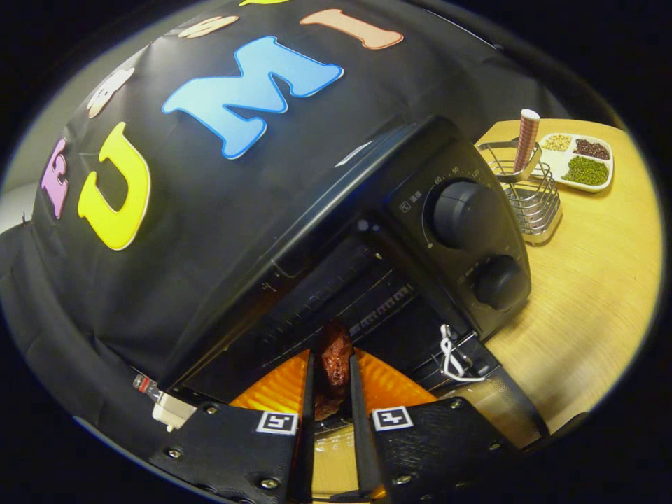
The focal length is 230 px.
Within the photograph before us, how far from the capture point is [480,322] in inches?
5.31

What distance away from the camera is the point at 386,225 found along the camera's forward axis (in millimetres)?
97

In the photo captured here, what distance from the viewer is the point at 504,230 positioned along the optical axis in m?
0.107

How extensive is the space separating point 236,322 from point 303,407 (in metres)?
0.066

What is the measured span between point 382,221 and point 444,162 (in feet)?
0.144

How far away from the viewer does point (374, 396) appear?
3.06 inches

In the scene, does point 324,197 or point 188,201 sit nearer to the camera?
point 324,197

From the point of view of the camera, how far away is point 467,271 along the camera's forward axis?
112 millimetres

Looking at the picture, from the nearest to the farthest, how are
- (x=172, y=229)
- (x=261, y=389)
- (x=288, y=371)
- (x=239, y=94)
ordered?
(x=261, y=389) → (x=288, y=371) → (x=239, y=94) → (x=172, y=229)

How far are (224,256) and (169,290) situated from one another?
0.658 ft

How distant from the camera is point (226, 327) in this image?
0.374 ft

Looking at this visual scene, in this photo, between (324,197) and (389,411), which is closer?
(389,411)

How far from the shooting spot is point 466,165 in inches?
3.51

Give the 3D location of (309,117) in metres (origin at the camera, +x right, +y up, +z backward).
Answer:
(-0.047, 0.297, -0.364)

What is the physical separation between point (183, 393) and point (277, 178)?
0.419 meters

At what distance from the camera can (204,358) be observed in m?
0.123

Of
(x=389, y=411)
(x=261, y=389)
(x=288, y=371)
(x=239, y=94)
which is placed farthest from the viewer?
(x=239, y=94)

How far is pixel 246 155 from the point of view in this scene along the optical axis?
378 mm

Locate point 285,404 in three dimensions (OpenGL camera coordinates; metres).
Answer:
(-0.020, -0.072, -0.071)

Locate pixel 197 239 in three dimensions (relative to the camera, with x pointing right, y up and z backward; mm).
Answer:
(-306, 33, -432)

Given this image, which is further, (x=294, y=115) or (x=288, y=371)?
(x=294, y=115)

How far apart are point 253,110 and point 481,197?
45.5cm

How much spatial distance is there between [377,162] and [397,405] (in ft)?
0.380
